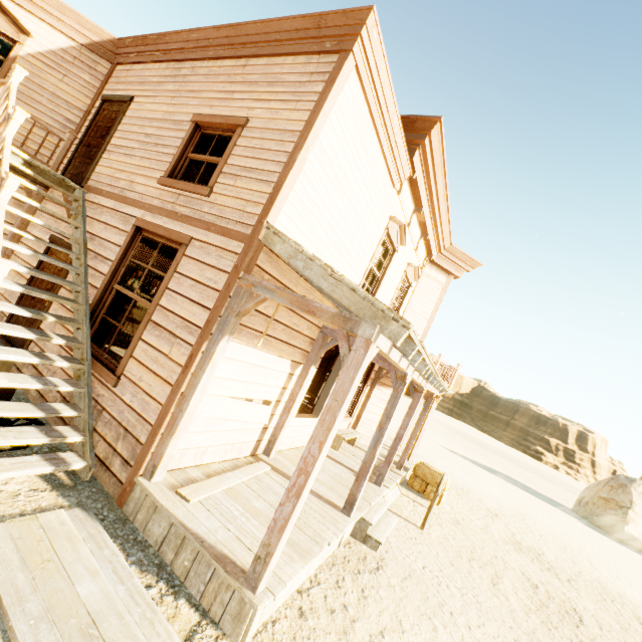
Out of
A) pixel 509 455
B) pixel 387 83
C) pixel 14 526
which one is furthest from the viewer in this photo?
pixel 509 455

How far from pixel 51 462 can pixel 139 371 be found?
1356mm

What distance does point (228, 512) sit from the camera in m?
4.03

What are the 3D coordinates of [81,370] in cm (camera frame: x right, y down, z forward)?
(-346, 71, 465)

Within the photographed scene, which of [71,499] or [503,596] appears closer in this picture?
[71,499]

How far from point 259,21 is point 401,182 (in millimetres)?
3750

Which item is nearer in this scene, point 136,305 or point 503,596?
point 503,596

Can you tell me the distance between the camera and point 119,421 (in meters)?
4.32

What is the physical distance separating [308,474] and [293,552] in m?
1.50

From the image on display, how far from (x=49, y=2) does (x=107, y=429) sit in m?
9.07

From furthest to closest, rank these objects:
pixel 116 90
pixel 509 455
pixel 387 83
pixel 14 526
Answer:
pixel 509 455 → pixel 116 90 → pixel 387 83 → pixel 14 526

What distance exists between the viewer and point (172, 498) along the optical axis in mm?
3800

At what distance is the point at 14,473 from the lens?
11.3 ft

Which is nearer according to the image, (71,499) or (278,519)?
(278,519)

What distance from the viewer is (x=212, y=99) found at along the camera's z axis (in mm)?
5434

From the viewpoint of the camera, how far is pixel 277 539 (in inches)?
121

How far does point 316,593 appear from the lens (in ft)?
13.2

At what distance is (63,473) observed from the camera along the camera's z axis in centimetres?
402

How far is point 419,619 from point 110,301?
6.59 meters

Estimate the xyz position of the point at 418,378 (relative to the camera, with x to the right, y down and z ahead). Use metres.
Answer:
(1.95, 1.14, 6.40)

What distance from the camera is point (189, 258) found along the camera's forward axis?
462 cm

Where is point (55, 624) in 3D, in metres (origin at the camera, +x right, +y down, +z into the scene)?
(-2.01, 2.30, 2.43)

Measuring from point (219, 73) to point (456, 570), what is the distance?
10.2 meters
